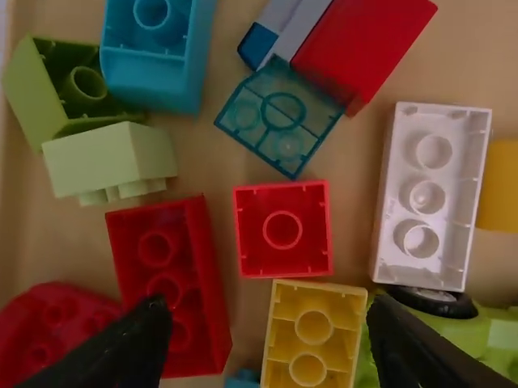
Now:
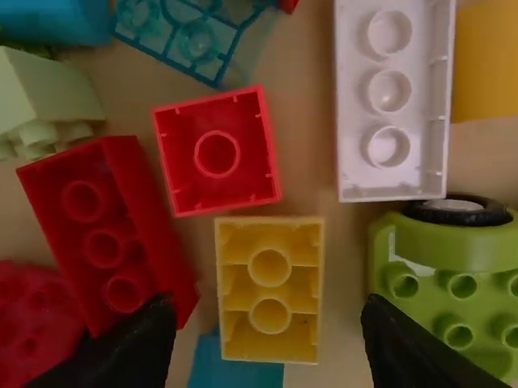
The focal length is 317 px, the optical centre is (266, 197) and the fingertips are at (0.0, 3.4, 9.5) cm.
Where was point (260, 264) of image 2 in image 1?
[304, 322]
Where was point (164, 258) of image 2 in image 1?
[214, 306]
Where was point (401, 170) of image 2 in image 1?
[427, 261]
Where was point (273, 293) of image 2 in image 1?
[312, 350]
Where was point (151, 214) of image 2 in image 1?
[209, 267]
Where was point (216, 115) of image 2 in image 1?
[285, 198]
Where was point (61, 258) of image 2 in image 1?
[126, 294]
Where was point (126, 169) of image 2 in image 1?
[198, 227]
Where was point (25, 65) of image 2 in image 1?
[138, 136]
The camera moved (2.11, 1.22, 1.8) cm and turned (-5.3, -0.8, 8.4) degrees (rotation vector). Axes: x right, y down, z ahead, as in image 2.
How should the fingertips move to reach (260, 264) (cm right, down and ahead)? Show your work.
In image 1: (304, 322)
Lens distortion: small
Without the rotation = (304, 322) rotated by (5.3, 0.8, -8.4) degrees = (323, 283)
Shift in x = 323 - 260 = 63 px
Pixels from centre = 323 - 266 = 57 px
Depth = (focal length * move right - pixels from centre * move ahead) / shift = (317 * 2.11 - 57 * 1.8) / 63 = (668.87 - 102.6) / 63 = 566.27 / 63 = 9.0 cm
Right of the camera = (x - centre x) * depth / focal length = (260 - 266) * 9.0 / 317 = -0.2 cm
Down from the camera = (y - centre y) * depth / focal length = (264 - 197) * 9.0 / 317 = 1.9 cm
Offset = (right, down, depth) - fingertips = (-0.2, 1.9, 9.0) - (0.0, 3.4, 9.5) = (-0.2, -1.5, -0.5) cm
Between the fingers? maybe
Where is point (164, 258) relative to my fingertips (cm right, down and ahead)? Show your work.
In image 1: (214, 306)
Lens distortion: small
Without the rotation = (214, 306) rotated by (5.3, 0.8, -8.4) degrees = (234, 280)
Shift in x = 234 - 164 = 70 px
Pixels from centre = 234 - 266 = -32 px
Depth = (focal length * move right - pixels from centre * move ahead) / shift = (317 * 2.11 - (-32) * 1.8) / 70 = (668.87 - (-57.6)) / 70 = 726.47 / 70 = 10.4 cm
Right of the camera = (x - centre x) * depth / focal length = (164 - 266) * 10.4 / 317 = -3.3 cm
Down from the camera = (y - centre y) * depth / focal length = (258 - 197) * 10.4 / 317 = 2.0 cm
Offset = (right, down, depth) - fingertips = (-3.3, 2.0, 10.4) - (0.0, 3.4, 9.5) = (-3.3, -1.4, 0.9) cm
Between the fingers? maybe
